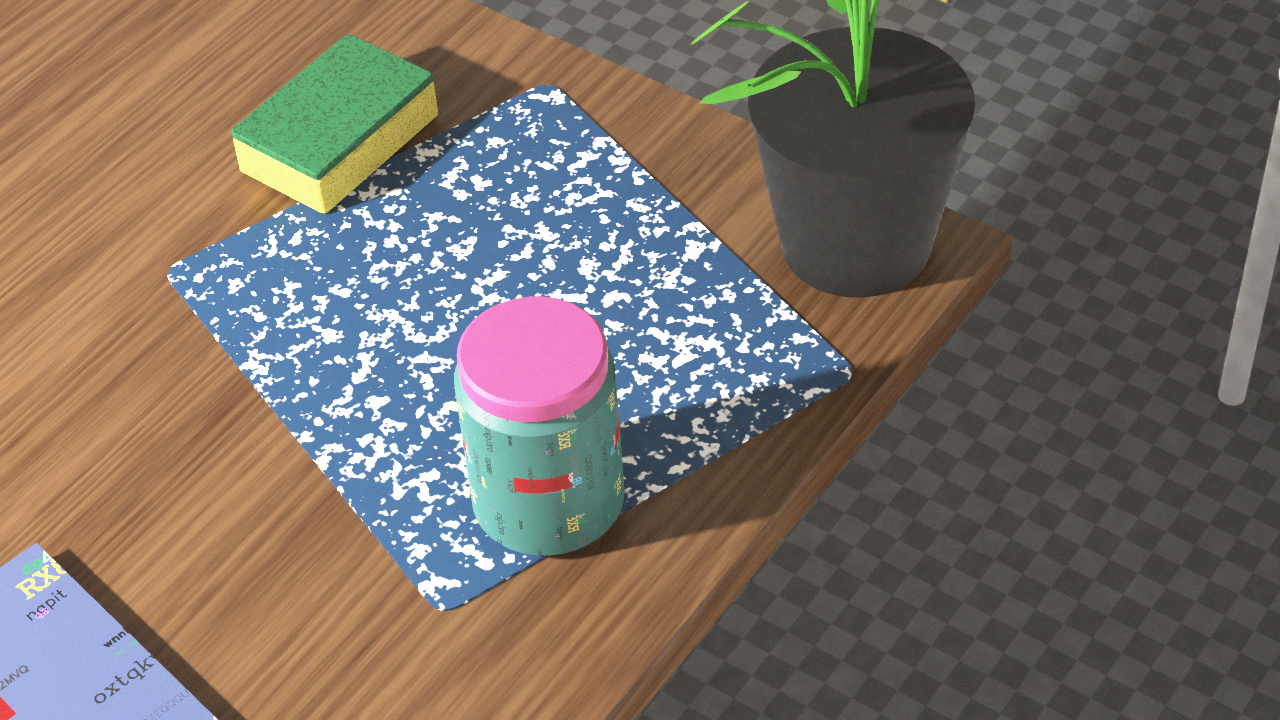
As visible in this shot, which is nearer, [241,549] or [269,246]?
[241,549]

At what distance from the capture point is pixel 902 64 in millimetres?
1332

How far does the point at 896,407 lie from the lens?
2.505m

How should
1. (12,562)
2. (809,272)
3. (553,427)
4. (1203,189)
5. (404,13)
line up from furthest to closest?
(1203,189), (404,13), (809,272), (12,562), (553,427)

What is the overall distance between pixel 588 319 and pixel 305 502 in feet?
0.670

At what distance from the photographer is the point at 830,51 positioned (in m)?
1.342

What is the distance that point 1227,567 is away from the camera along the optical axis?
2346 mm

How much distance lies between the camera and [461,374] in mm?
1176

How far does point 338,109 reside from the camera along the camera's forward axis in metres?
1.443

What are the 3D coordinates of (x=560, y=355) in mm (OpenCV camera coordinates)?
(-40, -2, 1179)

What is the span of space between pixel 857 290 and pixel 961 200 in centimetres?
137.8

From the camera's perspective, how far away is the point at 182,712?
1.181 meters

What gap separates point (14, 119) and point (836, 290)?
0.543 metres

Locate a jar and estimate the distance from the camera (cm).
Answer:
[540, 425], 117.0 cm

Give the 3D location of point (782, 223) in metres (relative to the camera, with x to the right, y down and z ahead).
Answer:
(0.081, -0.078, 1.350)

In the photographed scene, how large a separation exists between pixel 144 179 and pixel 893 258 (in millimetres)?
470

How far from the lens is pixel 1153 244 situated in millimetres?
2650

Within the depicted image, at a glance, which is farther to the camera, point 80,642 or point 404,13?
point 404,13
